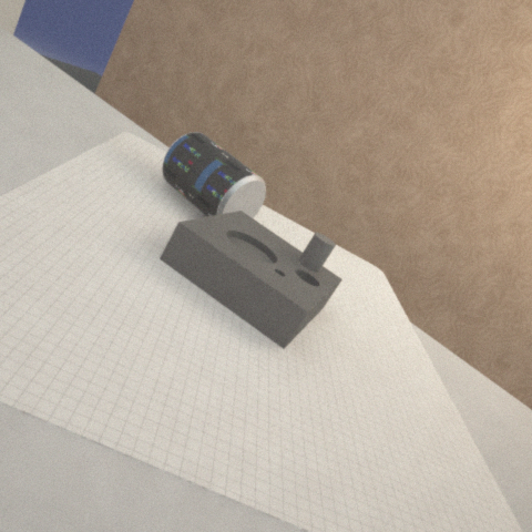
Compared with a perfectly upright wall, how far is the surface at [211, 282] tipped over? 0 deg
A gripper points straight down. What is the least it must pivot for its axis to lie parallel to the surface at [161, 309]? 90 deg
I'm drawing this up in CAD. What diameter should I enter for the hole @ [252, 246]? 2.1 inches
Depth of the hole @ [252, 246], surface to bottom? 0.3 inches
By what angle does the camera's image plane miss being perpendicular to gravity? 71 deg
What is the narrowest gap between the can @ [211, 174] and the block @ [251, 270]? 0.6 inches
